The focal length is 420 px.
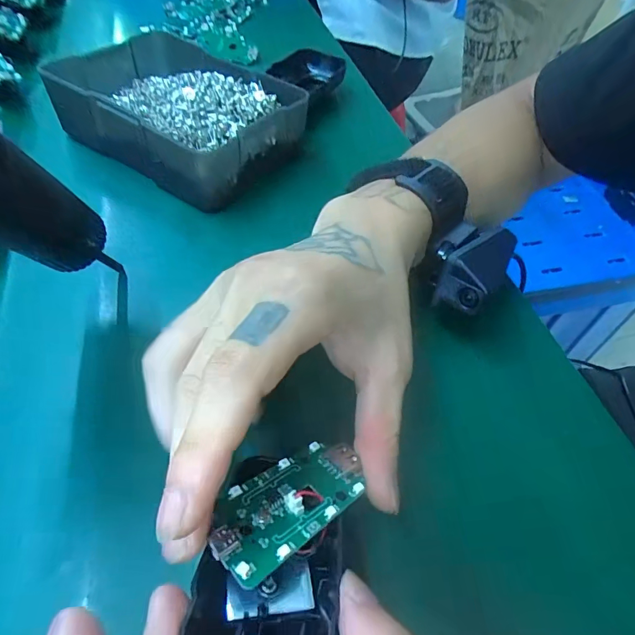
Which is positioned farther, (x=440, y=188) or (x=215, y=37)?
(x=215, y=37)

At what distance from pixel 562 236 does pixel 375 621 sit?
0.893m

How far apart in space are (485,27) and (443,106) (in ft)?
1.628

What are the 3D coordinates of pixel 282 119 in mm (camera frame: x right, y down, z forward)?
(-24, -137, 294)

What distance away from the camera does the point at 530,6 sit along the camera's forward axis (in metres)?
1.056

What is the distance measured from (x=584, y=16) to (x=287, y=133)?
4.208 ft

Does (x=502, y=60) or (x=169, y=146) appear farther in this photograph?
(x=502, y=60)

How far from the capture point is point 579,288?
675mm

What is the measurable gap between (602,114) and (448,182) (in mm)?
117

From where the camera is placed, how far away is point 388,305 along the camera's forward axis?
0.563 ft

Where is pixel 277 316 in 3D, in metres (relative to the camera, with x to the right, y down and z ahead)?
(-0.012, 0.000, 0.133)

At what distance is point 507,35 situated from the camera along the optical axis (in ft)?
3.611

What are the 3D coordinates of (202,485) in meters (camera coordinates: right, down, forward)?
(-0.031, 0.045, 0.113)

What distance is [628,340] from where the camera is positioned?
110.6 centimetres

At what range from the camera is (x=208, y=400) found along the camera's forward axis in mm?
120

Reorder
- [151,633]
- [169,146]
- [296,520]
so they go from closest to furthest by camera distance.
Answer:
[151,633], [296,520], [169,146]

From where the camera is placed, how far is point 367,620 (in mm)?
120

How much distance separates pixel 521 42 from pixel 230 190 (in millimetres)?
1204

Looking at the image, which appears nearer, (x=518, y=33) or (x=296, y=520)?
(x=296, y=520)

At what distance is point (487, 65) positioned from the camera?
3.772 ft

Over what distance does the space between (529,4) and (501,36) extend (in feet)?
0.275

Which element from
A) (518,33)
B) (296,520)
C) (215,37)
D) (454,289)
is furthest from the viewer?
(518,33)

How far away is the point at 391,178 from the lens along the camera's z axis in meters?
0.231
